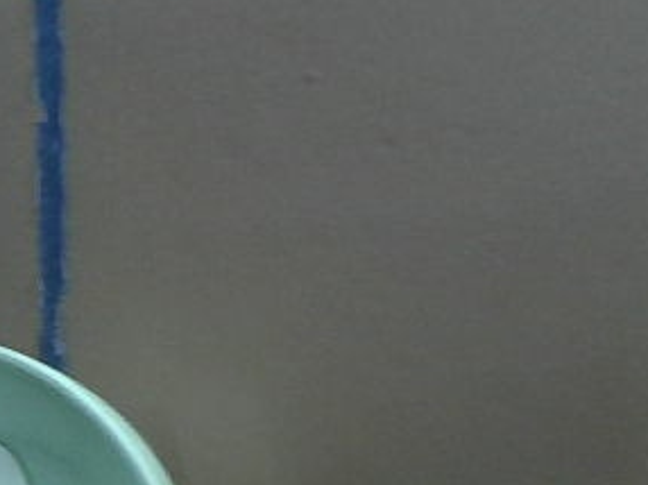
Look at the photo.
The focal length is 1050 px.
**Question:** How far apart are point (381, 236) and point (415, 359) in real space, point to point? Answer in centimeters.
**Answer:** 3.4

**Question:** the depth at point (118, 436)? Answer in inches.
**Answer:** 9.3

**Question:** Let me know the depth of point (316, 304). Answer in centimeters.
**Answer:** 28.9

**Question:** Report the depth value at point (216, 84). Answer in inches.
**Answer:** 11.8

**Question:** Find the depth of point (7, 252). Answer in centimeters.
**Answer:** 30.6

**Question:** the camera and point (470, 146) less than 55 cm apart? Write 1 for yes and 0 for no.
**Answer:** 1

